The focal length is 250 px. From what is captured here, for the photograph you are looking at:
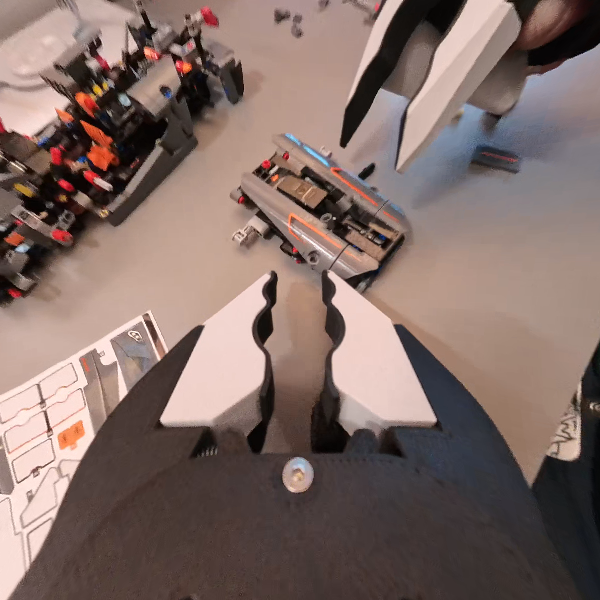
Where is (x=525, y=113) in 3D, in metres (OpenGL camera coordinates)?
(0.183, 0.151, -0.204)

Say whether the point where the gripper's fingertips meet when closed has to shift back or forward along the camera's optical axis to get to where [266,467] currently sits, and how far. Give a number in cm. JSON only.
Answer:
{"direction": "back", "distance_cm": 10.2}

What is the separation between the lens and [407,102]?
0.219m

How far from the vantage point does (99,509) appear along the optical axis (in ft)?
0.157

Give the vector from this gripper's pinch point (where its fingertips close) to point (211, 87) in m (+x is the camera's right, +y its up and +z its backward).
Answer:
(-0.087, 0.191, -0.093)

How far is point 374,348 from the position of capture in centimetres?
8.3

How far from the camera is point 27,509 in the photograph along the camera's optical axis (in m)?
0.140

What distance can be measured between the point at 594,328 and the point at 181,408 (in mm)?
220

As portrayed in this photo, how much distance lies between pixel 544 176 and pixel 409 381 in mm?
217

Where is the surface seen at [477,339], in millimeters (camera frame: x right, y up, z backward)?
(107, -24, -151)

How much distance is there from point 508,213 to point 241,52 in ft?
0.969

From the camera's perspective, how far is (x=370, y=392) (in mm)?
69

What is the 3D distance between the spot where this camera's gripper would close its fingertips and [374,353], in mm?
81

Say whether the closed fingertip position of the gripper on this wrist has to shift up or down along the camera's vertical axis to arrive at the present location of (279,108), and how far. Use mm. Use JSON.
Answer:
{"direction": "up", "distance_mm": 158}

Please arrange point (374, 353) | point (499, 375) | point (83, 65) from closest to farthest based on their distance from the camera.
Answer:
point (374, 353) → point (499, 375) → point (83, 65)

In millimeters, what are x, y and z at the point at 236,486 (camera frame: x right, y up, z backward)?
(-12, -35, -48)

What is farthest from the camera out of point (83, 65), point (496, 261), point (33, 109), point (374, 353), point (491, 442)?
point (33, 109)

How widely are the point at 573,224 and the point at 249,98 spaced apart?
0.278 m

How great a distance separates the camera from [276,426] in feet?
0.473

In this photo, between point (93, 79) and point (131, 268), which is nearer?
point (131, 268)

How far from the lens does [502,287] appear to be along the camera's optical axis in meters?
0.160

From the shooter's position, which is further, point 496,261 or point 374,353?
point 496,261

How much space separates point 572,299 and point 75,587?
0.235 meters

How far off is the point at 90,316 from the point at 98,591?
0.604 feet

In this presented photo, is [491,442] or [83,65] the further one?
[83,65]

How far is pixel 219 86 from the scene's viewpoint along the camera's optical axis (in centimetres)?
24.5

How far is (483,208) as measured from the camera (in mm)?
179
